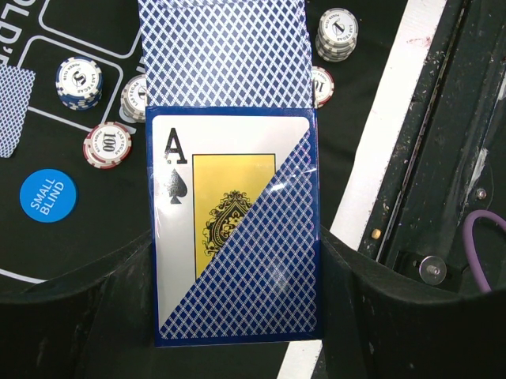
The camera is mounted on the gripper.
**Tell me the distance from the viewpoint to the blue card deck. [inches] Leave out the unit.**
4.6

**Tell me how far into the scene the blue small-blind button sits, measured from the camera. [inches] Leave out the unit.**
11.3

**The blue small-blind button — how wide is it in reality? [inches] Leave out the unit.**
2.0

